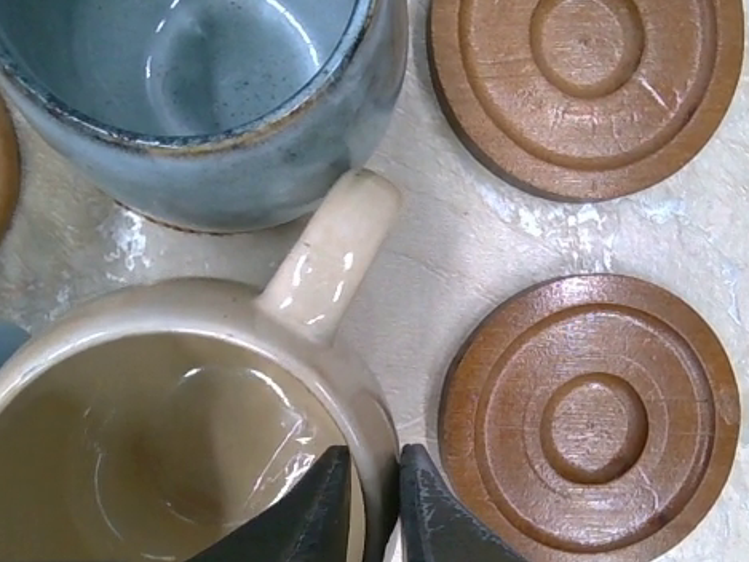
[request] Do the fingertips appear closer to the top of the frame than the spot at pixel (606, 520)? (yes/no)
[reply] Yes.
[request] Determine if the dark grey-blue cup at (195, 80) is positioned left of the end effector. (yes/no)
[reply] Yes.
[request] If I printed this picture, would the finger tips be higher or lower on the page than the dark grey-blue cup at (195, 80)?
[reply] Lower.
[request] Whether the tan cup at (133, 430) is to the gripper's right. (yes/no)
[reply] No.
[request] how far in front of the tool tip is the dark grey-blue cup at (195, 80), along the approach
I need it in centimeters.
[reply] 10.9cm.
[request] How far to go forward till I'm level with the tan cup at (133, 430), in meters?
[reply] 0.016m.
